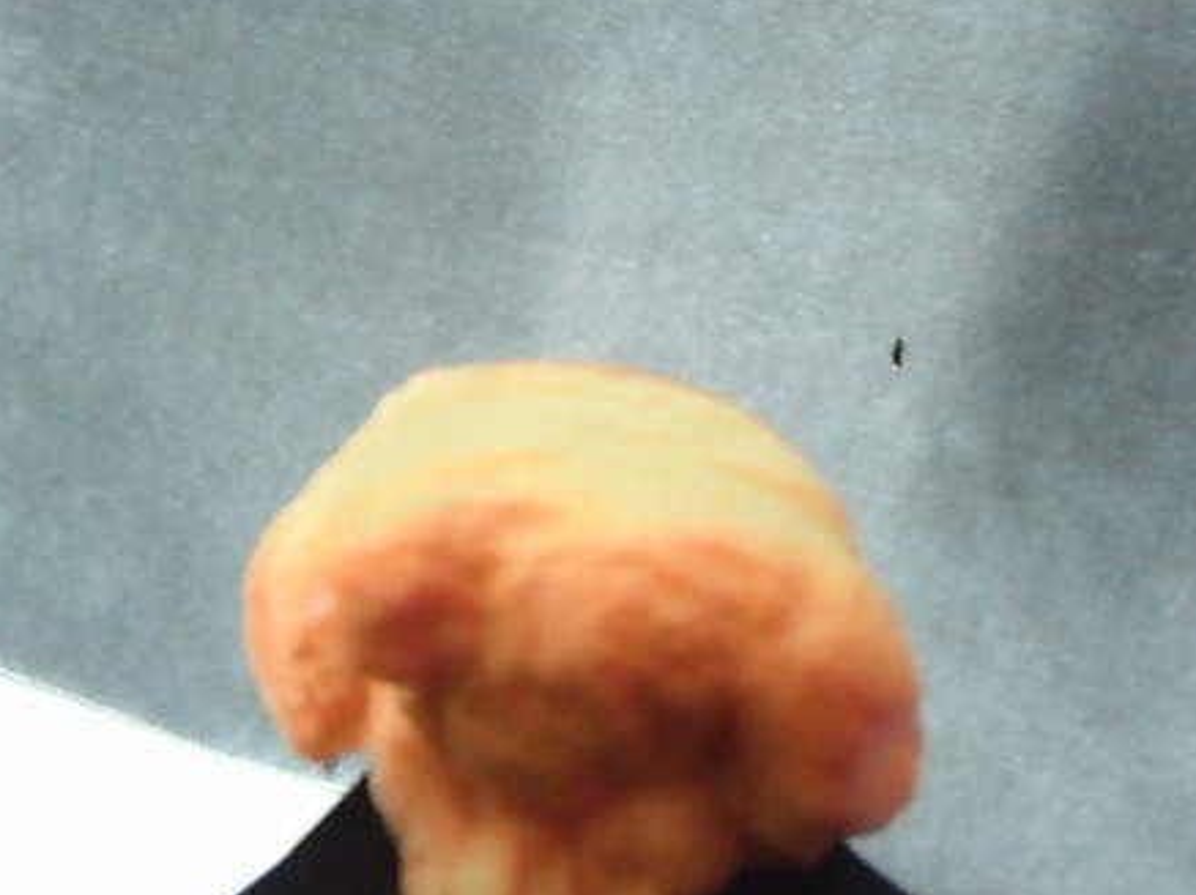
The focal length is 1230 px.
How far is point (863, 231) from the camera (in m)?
0.26
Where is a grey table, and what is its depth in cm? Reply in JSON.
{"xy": [485, 97], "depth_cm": 28.0}
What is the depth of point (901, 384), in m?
0.25
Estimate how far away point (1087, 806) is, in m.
0.25
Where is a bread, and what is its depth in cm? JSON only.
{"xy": [581, 644], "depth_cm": 7.8}
